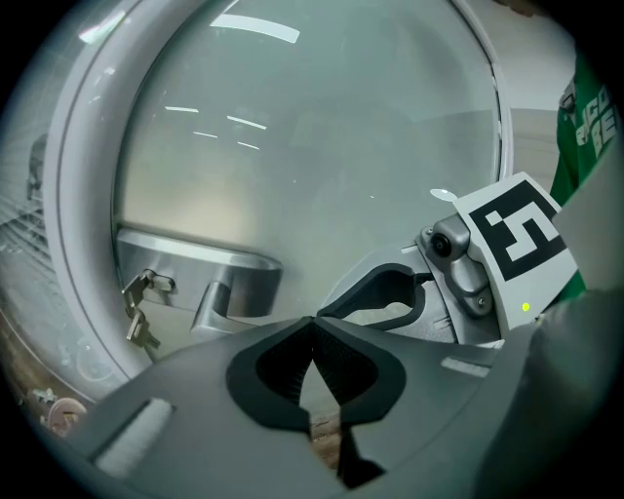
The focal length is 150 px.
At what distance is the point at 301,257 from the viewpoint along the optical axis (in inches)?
6.27

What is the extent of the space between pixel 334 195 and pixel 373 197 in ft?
0.173

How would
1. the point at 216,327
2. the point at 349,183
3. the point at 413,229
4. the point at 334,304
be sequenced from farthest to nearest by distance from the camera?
the point at 413,229, the point at 349,183, the point at 334,304, the point at 216,327

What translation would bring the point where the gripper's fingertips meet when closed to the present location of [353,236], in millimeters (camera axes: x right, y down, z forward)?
(42, -65, 61)

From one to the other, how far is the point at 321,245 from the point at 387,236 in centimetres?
9.8

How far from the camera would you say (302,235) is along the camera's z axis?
152 millimetres

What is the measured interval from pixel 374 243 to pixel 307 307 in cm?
12.2

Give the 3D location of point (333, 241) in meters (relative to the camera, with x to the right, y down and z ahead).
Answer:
(0.025, -0.005, 0.165)

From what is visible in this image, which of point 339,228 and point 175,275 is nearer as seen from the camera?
point 175,275

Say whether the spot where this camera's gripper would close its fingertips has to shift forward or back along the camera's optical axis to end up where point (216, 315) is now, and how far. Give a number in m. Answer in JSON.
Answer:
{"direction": "back", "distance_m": 0.023}

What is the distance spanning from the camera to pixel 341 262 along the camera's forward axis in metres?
0.178

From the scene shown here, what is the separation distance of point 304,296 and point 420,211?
0.709 feet

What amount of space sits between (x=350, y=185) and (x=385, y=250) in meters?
0.082

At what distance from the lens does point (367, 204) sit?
165 mm

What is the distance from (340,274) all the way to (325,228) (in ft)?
0.213

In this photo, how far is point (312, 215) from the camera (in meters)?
0.149

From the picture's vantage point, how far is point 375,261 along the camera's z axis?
11.1 centimetres

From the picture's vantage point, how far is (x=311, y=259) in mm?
163

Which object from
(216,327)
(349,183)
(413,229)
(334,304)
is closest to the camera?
(216,327)

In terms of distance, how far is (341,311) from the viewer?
0.118m

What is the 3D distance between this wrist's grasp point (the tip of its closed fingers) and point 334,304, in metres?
0.013

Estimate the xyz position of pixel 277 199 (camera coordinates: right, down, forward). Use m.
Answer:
(-0.032, -0.044, 0.133)

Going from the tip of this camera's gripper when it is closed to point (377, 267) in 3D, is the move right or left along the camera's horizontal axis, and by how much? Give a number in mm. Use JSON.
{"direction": "right", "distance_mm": 44}

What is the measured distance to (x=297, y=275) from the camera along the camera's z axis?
164 mm

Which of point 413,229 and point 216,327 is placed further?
point 413,229

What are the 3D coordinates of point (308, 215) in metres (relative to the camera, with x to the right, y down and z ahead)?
(-0.003, -0.031, 0.148)

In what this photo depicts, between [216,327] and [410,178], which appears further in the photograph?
[410,178]
